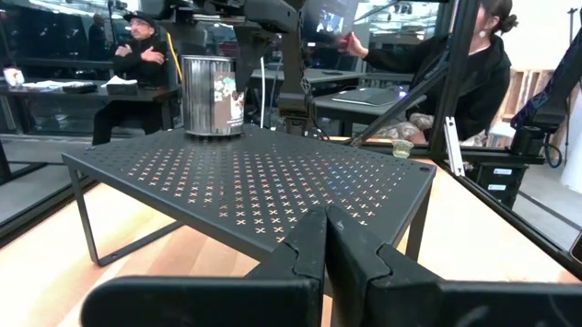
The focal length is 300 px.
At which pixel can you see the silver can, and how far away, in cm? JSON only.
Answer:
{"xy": [212, 95], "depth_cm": 34.2}

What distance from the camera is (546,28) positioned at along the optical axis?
3.295 m

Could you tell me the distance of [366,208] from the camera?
20.0 centimetres

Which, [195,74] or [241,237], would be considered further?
[195,74]

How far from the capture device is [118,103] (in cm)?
252.7

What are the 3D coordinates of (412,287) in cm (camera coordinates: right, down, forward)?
(1.7, 1.8, 4.2)

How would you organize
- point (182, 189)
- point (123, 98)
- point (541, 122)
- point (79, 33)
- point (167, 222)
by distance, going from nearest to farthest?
point (182, 189)
point (167, 222)
point (541, 122)
point (123, 98)
point (79, 33)

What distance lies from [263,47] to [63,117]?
4.177m

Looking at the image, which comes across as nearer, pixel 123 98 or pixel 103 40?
pixel 123 98

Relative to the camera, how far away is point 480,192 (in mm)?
611

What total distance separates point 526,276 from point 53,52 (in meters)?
4.158

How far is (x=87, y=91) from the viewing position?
2481 mm

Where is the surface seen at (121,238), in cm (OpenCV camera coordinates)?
(-23.2, 10.2, 40.6)

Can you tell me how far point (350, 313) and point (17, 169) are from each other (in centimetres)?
448.9

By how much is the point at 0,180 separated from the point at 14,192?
32.6 centimetres

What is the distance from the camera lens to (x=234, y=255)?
38.7 cm

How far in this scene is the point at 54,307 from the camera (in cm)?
29.1

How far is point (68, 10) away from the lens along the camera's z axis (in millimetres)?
3131
